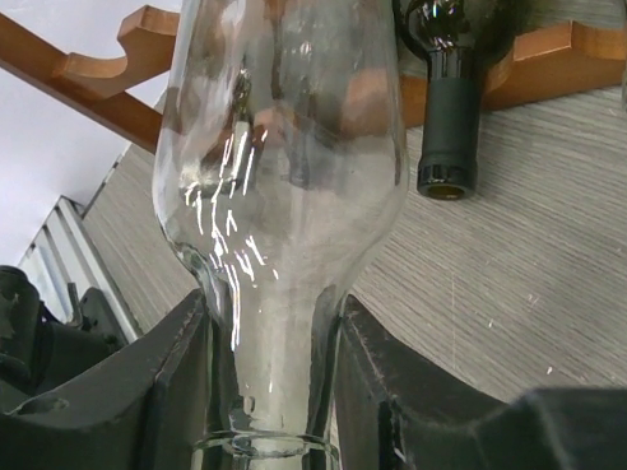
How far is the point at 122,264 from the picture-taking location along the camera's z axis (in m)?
0.525

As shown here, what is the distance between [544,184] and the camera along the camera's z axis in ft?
0.921

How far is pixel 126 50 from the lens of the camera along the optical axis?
32.9 cm

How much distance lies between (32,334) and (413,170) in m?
0.287

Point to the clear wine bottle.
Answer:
(283, 117)

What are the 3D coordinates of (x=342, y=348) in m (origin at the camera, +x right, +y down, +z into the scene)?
(0.006, 0.025, 0.120)

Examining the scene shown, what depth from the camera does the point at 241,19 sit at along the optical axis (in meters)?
0.126

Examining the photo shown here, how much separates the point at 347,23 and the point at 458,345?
0.190 m

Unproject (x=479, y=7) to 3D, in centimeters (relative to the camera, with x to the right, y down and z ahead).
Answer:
(8.5, -11.7, 28.9)

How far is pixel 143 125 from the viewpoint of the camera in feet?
1.420

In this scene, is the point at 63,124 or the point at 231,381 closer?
the point at 231,381

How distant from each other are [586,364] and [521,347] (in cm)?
2.8

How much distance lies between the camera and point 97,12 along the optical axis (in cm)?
61.4

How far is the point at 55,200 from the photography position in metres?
0.684

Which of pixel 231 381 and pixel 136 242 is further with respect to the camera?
pixel 136 242

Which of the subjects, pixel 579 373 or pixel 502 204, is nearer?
pixel 579 373

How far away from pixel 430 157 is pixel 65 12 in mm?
503

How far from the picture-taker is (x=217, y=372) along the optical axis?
0.117m
